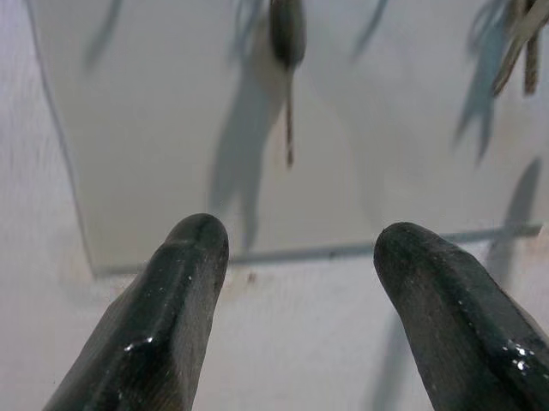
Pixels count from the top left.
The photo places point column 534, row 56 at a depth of nineteen centimetres.
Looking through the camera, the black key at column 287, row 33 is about seventeen centimetres away.
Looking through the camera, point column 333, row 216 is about twenty-one centimetres away.
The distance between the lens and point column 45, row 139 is eighteen centimetres.
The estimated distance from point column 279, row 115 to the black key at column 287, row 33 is four centimetres.
